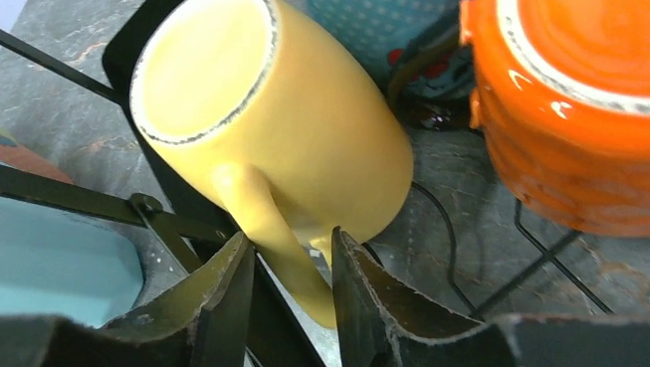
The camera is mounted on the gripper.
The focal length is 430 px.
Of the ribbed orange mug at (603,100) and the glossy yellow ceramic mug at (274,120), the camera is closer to the ribbed orange mug.
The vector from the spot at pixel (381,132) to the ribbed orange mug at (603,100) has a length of 7.7 centimetres.
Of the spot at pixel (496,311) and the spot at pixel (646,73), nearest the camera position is the spot at pixel (646,73).
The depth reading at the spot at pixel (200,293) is 8.8 centimetres.
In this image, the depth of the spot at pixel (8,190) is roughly 10.8 centimetres.
